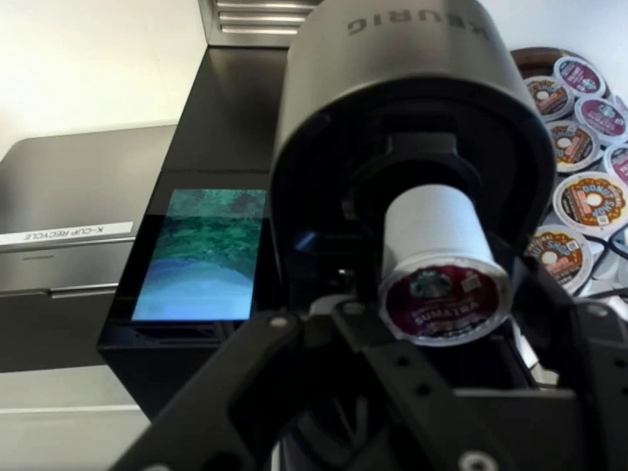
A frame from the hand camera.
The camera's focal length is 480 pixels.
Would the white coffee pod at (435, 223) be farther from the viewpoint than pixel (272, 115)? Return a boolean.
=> False
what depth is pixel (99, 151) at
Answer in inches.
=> 20.0 in.
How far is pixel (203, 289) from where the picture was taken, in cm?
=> The depth is 25.0 cm.
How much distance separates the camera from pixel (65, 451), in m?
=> It's roughly 0.559 m from the lens.
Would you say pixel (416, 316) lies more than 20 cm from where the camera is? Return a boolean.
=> False
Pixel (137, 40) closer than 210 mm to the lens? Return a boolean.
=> False
